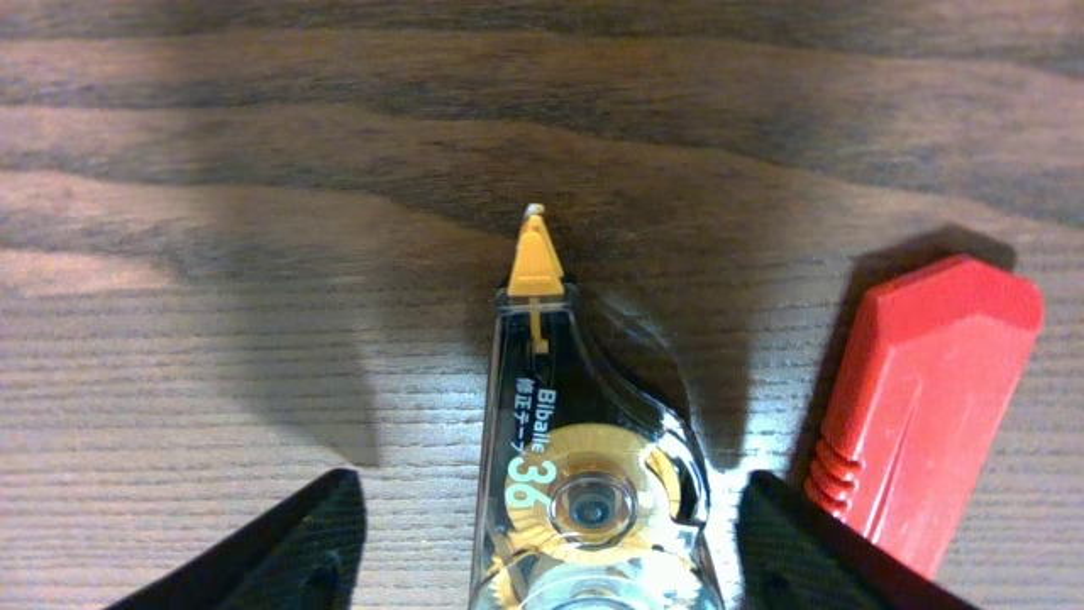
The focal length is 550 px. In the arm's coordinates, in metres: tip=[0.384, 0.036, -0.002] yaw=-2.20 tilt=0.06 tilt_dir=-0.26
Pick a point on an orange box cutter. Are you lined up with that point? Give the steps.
Orange box cutter: at (951, 321)
Going straight down, the gripper lands at: (539, 500)
Gap right in the image ≈ 0.059 m
Gap up in the image ≈ 0.037 m
Image right, in the arm's axes = (cos(yaw), sin(yaw)) = (cos(-2.20), sin(-2.20)) = (-0.589, -0.808)
Image up, in the arm's axes = (-sin(yaw), cos(yaw)) = (0.808, -0.589)
Move = gap right × image right + gap up × image up = 0.059 × (-0.589, -0.808) + 0.037 × (0.808, -0.589) = (-0.005, -0.069) m
Target = tip + move = (0.384, 0.036) + (-0.005, -0.069) = (0.379, -0.033) m
Length of the move = √((-0.005)² + (-0.069)²) = 0.069 m
Lined up (within 0.02 m)? 0.069 ≥ 0.02, so no
